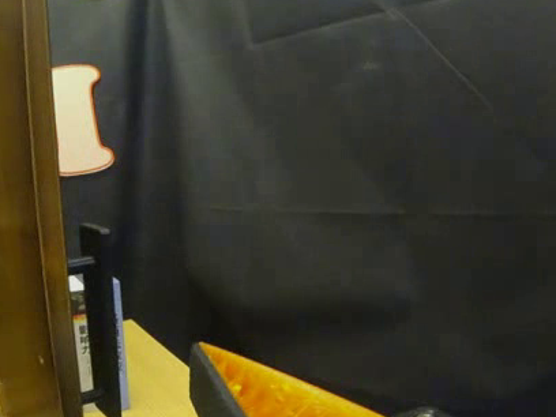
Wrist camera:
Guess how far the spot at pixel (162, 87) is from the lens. 1163 mm
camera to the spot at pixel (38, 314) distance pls 173 mm
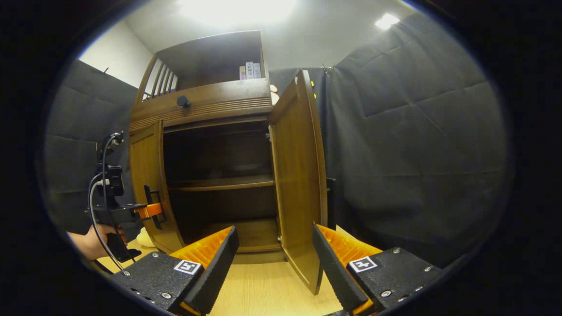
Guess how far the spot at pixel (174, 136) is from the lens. 543 mm
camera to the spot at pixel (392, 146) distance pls 662 mm
